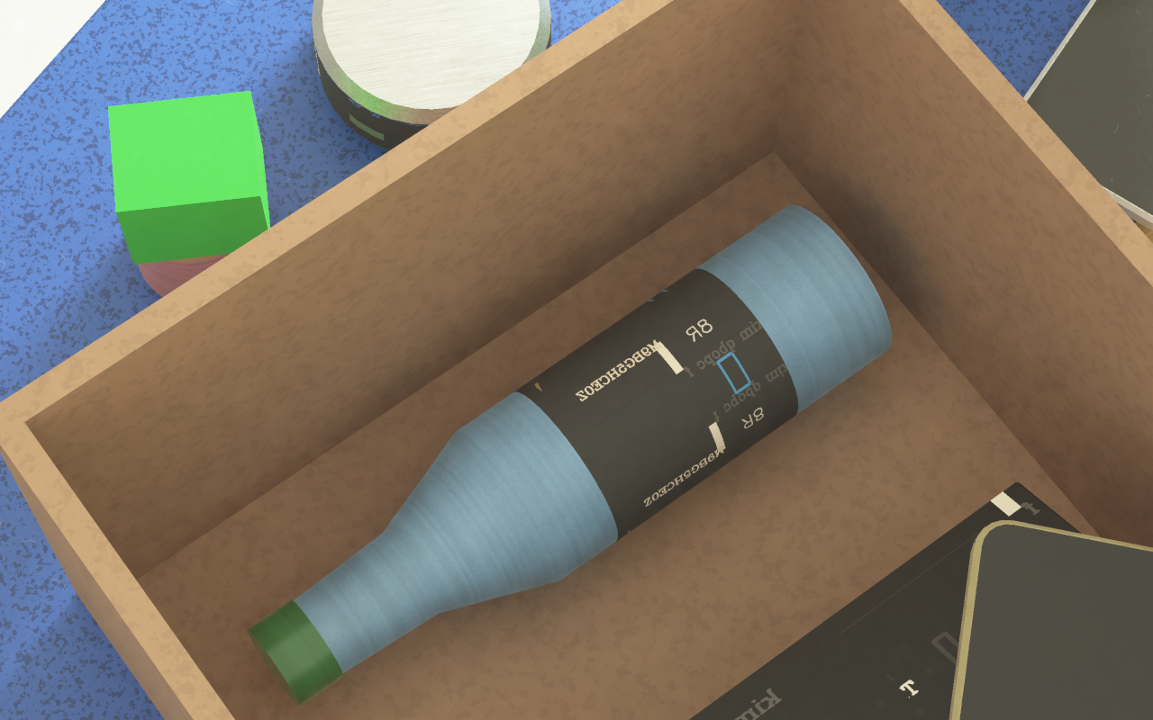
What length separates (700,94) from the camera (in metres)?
0.892

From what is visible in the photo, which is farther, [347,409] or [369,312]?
[347,409]

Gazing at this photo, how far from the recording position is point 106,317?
96.0cm

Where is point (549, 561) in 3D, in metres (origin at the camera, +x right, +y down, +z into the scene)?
(-0.009, 0.065, 0.880)

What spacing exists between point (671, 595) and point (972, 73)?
0.711ft

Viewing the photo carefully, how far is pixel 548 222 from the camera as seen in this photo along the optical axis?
2.942 feet

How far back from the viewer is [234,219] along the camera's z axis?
0.902m

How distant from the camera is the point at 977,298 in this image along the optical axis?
2.949ft

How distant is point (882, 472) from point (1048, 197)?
0.525 ft

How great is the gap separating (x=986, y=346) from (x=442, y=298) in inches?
7.24

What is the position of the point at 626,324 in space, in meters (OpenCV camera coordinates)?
(0.017, -0.012, 0.903)

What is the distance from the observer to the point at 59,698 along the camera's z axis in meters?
0.908

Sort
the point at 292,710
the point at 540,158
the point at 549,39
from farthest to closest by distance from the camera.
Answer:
1. the point at 549,39
2. the point at 292,710
3. the point at 540,158

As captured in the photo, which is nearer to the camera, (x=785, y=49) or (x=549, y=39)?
(x=785, y=49)

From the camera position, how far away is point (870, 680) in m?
0.809

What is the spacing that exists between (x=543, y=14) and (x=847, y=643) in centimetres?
27.1

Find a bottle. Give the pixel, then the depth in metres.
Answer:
(597,444), 0.877 metres

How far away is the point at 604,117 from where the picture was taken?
0.855m
